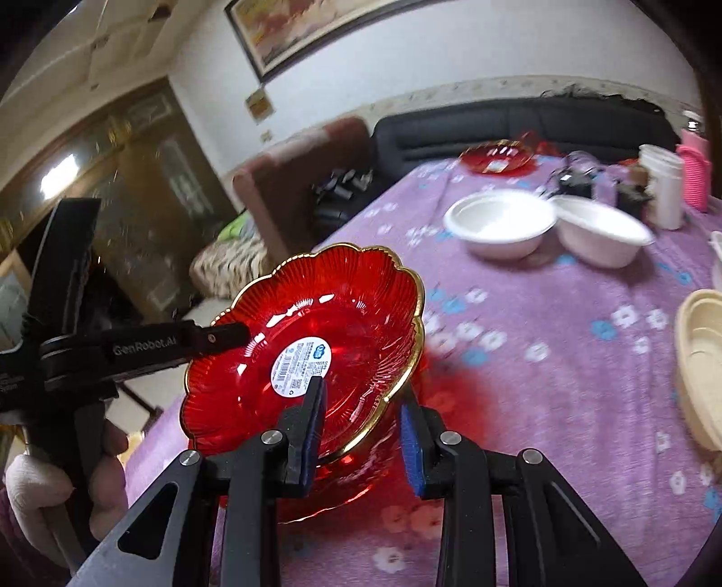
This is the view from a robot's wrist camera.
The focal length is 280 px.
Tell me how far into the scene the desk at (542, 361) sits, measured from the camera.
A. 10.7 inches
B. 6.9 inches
B
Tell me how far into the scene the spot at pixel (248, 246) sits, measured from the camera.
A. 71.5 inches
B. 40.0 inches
A
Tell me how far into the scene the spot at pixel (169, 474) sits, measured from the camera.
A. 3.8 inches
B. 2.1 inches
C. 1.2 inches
B
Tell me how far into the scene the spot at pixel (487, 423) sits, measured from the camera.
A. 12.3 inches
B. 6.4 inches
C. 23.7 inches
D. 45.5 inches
B
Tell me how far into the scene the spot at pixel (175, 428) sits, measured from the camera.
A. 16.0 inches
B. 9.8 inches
B
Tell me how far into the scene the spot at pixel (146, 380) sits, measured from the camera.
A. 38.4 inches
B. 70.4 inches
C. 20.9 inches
B
